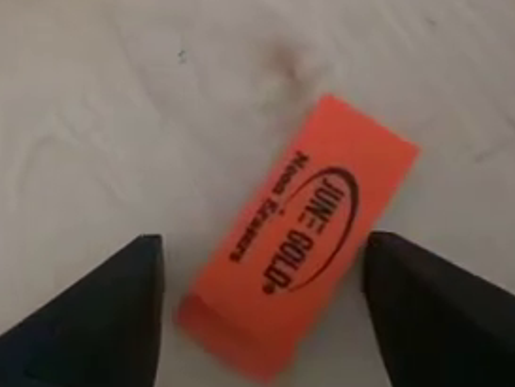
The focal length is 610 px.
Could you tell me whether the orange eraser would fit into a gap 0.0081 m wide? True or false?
False.
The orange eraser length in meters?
0.049 m.
